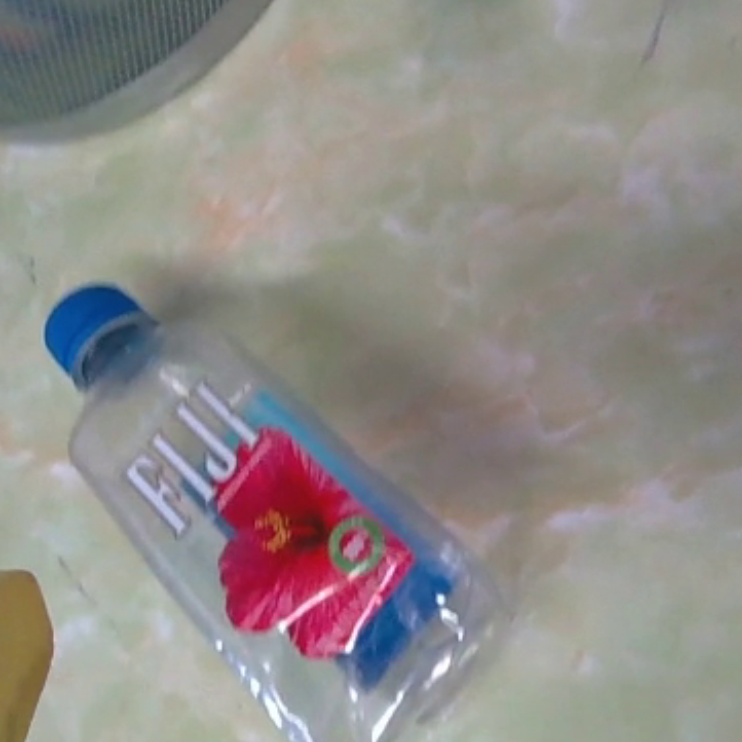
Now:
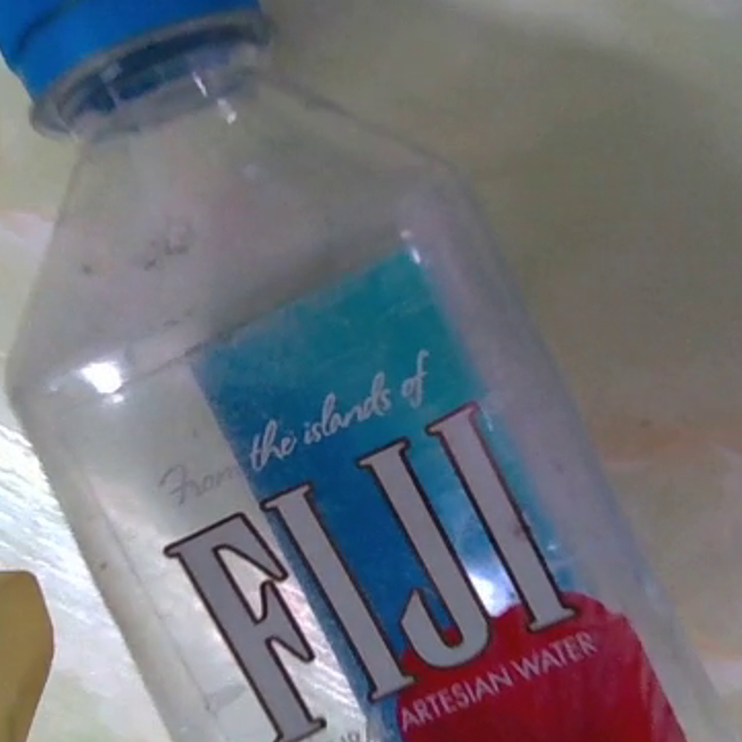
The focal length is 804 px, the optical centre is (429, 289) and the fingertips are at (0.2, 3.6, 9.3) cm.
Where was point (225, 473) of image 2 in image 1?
[134, 440]
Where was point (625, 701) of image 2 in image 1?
[289, 460]
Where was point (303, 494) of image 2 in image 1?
[159, 435]
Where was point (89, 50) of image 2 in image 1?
[82, 345]
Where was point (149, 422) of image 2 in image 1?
[106, 438]
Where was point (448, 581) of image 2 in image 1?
[218, 445]
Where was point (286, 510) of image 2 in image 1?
[156, 443]
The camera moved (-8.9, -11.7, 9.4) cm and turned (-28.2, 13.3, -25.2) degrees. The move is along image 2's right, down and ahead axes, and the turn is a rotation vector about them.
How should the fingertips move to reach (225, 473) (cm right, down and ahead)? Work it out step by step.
Same point in image 1: (134, 440)
Lens distortion: small
With the camera's turn undone = (134, 440) rotated by (28.2, -13.3, 25.2) degrees = (-82, -185)
Disparity in y = -185 − 473 = -658 px
Pixels from centre = -185 − 289 = -474 px
Depth = (focal length × move down − pixels from centre × move ahead) / disparity = (804 × (-11.7) − (-474) × 9.4) / (-658) = (-9406.8 − (-4455.6)) / (-658) = -4951.2 / (-658) = 7.5 cm
Right of the camera = (x − centre x) × depth / focal length = (225 − 429) × 7.5 / 804 = -1.9 cm
Down from the camera = (y − centre y) × depth / focal length = (473 − 289) × 7.5 / 804 = 1.7 cm
From the fingertips = (right, down, depth) − fingertips = (-1.9, 1.7, 7.5) − (0.2, 3.6, 9.3) = (-2.1, -1.9, -1.8) cm
Is that point where the fingertips would close? no
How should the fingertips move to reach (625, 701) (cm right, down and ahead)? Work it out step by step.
Same point in image 1: (289, 460)
Lens distortion: small
With the camera's turn undone = (289, 460) rotated by (28.2, -13.3, 25.2) degrees = (102, -68)
Disparity in y = -68 − 701 = -769 px
Pixels from centre = -68 − 289 = -357 px
Depth = (focal length × move down − pixels from centre × move ahead) / disparity = (804 × (-11.7) − (-357) × 9.4) / (-769) = (-9406.8 − (-3355.8)) / (-769) = -6051 / (-769) = 7.9 cm
Right of the camera = (x − centre x) × depth / focal length = (625 − 429) × 7.9 / 804 = 1.9 cm
Down from the camera = (y − centre y) × depth / focal length = (701 − 289) × 7.9 / 804 = 4.0 cm
From the fingertips = (right, down, depth) − fingertips = (1.9, 4.0, 7.9) − (0.2, 3.6, 9.3) = (1.7, 0.4, -1.4) cm
Is that point where the fingertips would close? yes
